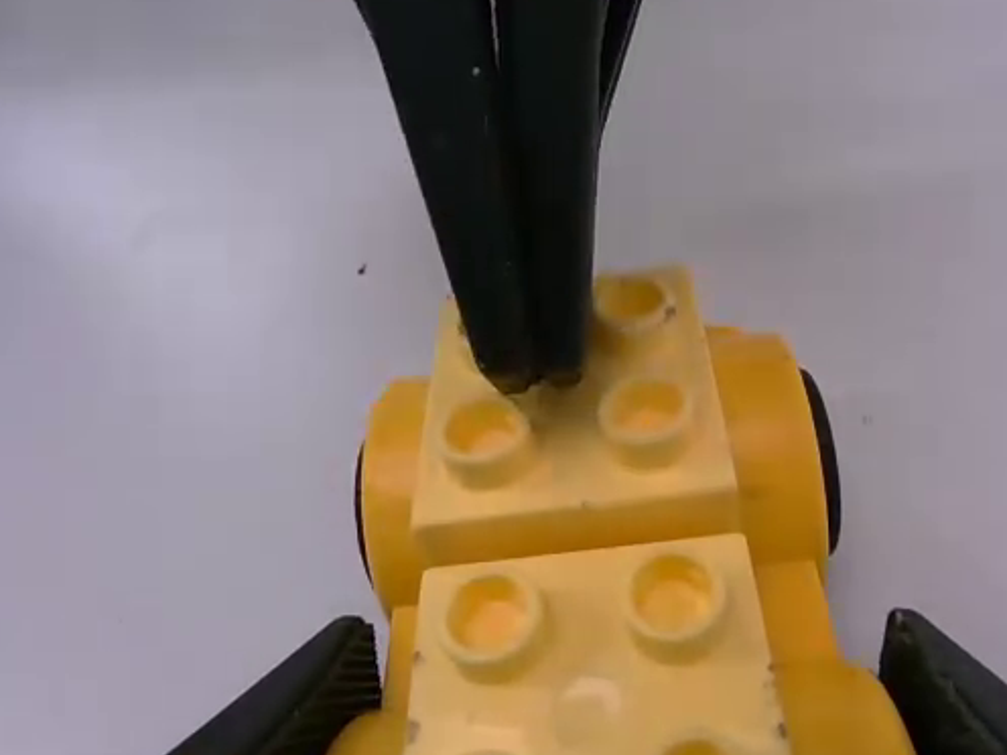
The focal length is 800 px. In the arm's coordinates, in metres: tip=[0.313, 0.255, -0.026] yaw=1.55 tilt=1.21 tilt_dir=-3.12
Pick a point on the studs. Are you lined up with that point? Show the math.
Studs: pixel (648, 413)
Where the gripper would land if lowered vertically: (625, 660)
Error right in the picture ≈ 0.006 m
Error up in the picture ≈ 0.017 m
Picture right, in the arm's axes = (cos(yaw), sin(yaw)) = (cos(1.55), sin(1.55)) = (0.021, 1.000)
Picture up, in the arm's axes = (-sin(yaw), cos(yaw)) = (-1.000, 0.021)
Move = error right × picture right + error up × picture up = 0.006 × (0.021, 1.000) + 0.017 × (-1.000, 0.021) = (-0.017, 0.006) m
New position = tip + move = (0.313, 0.255) + (-0.017, 0.006) = (0.296, 0.261) m
Distance to move = √((-0.017)² + 0.006²) = 0.018 m
Lined up (within 0.02 m)? 0.018 < 0.02, so yes
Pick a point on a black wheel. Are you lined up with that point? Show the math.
Black wheel: pixel (825, 461)
Where the gripper would land if lowered vertically: (625, 660)
Error right in the picture ≈ 0.027 m
Error up in the picture ≈ 0.024 m
Picture right, in the arm's axes = (cos(yaw), sin(yaw)) = (cos(1.55), sin(1.55)) = (0.021, 1.000)
Picture up, in the arm's axes = (-sin(yaw), cos(yaw)) = (-1.000, 0.021)
Move = error right × picture right + error up × picture up = 0.027 × (0.021, 1.000) + 0.024 × (-1.000, 0.021) = (-0.023, 0.028) m
New position = tip + move = (0.313, 0.255) + (-0.023, 0.028) = (0.290, 0.283) m
Distance to move = √((-0.023)² + 0.028²) = 0.036 m
Lined up (within 0.02 m)? 0.036 ≥ 0.02, so no
